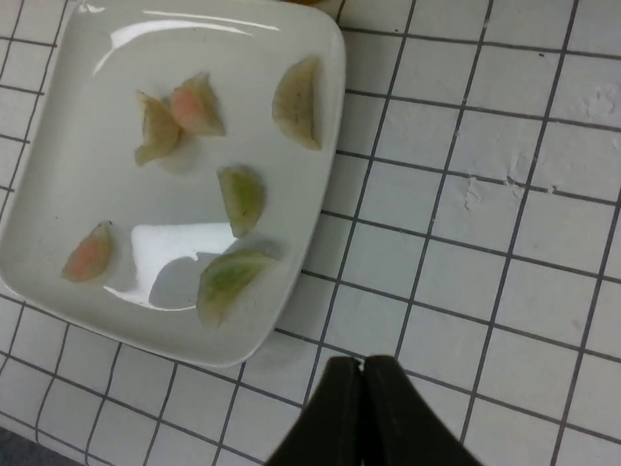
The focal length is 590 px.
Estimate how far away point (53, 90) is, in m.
0.459
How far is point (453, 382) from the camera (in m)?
0.335
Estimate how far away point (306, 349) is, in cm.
36.8
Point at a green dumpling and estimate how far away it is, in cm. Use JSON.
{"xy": [233, 270], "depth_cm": 37.0}
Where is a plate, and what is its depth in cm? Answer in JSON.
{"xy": [140, 44], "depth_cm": 44.1}
